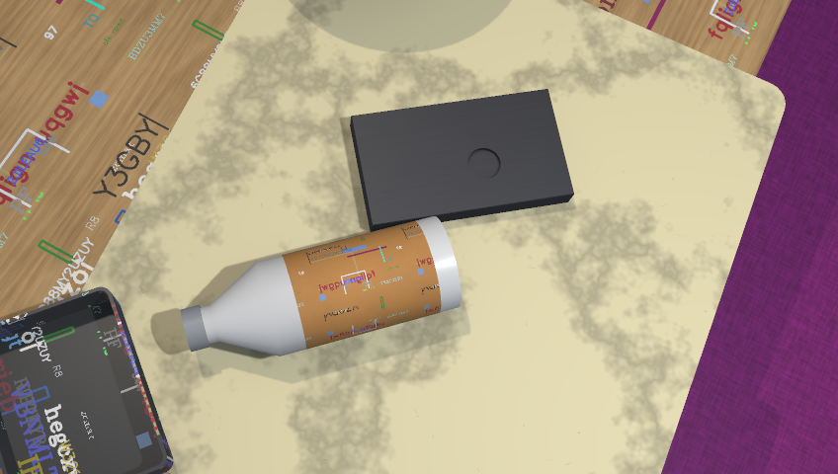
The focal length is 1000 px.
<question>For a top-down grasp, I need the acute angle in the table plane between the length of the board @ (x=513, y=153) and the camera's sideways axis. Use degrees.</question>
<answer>about 11°</answer>
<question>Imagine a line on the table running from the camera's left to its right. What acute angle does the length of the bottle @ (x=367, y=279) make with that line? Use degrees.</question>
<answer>about 17°</answer>
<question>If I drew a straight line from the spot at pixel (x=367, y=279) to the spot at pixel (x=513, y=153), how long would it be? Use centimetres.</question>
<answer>about 16.8cm</answer>
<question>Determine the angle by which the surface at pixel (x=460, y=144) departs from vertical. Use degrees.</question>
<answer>about 90°</answer>
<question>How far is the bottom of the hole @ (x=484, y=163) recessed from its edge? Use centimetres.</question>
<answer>about 0.4cm</answer>
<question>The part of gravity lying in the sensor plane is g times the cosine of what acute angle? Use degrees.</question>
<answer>about 72°</answer>
